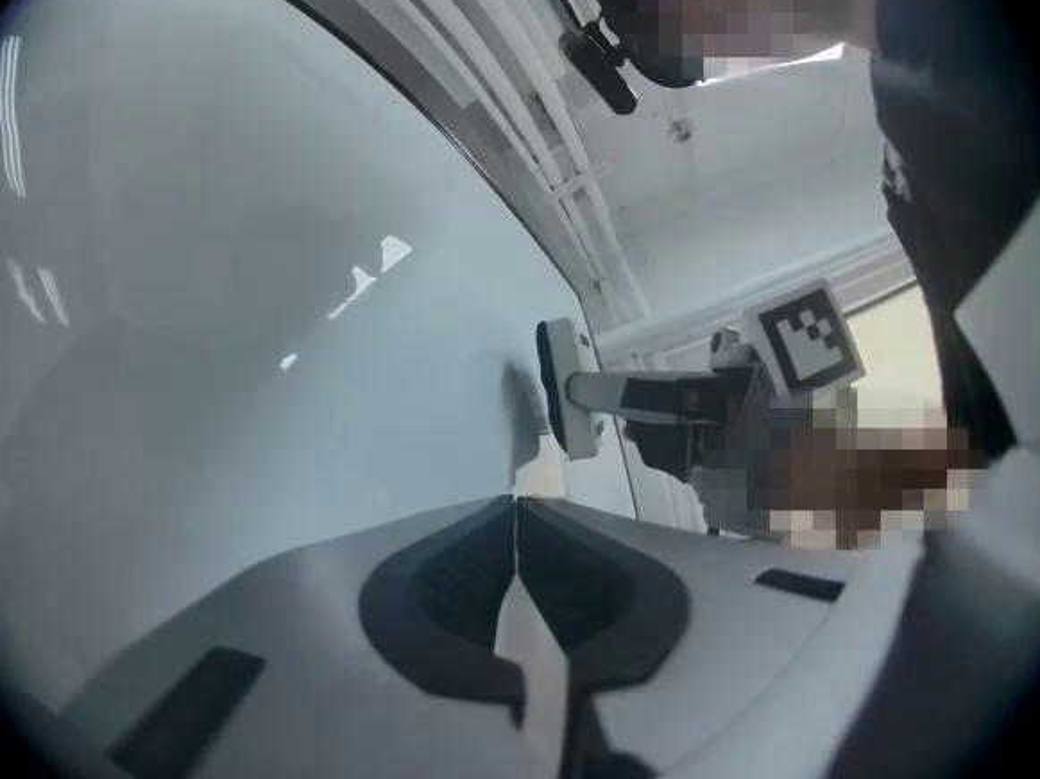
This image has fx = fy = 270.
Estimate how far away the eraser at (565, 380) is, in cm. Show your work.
Real span ~ 10.9 cm
Edge pixels: (552, 321), (582, 457)
Span in the image = sqrt((582 - 552)**2 + (457 - 321)**2) = 139 px
Depth = focal length * real span / span in the image = 270 * 10.9 / 139 = 21.2 cm
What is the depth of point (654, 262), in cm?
223.5
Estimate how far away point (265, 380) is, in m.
0.07
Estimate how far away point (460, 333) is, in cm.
18.9
